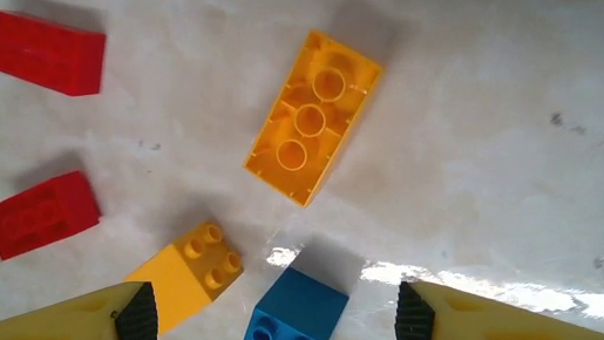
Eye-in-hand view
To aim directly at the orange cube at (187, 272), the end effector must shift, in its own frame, down.
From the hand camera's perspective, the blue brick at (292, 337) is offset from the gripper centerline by 8 cm down.
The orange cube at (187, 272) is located 12 cm from the end effector's fingertips.
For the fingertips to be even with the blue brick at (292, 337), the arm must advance 6 cm.
